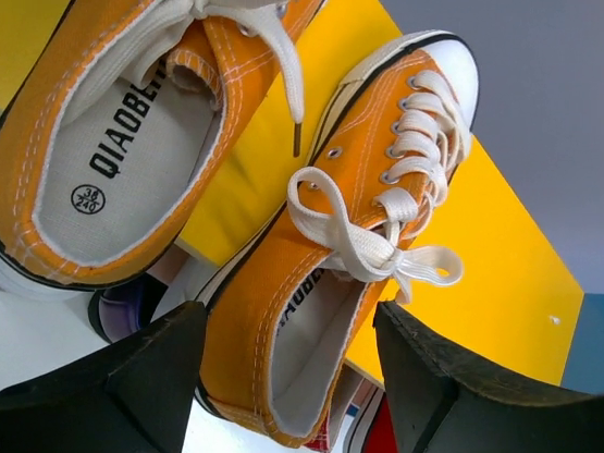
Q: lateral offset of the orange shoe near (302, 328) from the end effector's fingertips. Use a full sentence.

Taken left-right from the claw, the orange shoe near (302, 328) is located 4 millimetres to the right.

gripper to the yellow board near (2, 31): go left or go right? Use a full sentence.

Relative to my fingers, the yellow board near (2, 31) is on my left.

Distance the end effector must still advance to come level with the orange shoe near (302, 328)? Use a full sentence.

The orange shoe near (302, 328) lies ahead of the gripper tips, along the gripper axis, by 17 millimetres.

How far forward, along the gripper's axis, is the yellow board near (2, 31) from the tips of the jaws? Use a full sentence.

The remaining forward travel before the fingers are even with the yellow board near (2, 31) is 79 millimetres.

